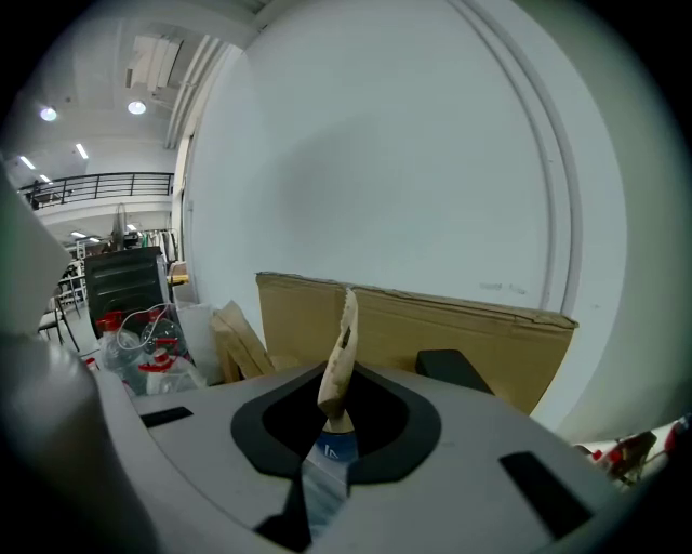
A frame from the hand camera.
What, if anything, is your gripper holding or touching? It appears to be holding a thin, upright tan piece with a jagged edge, though it's hard to be sure what it is.
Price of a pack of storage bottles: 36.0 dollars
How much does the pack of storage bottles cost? 36.0 dollars
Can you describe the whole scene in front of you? A grey surface with black parts fills the foreground, with a piece of brown cardboard standing behind it against a white wall. To the left are clear plastic containers with red tops and a dark chair. Farther back is a large indoor space with ceiling lights and a railed upper level.
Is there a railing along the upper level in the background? Yes, a dark railing.
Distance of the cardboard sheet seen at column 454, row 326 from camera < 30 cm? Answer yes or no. yes
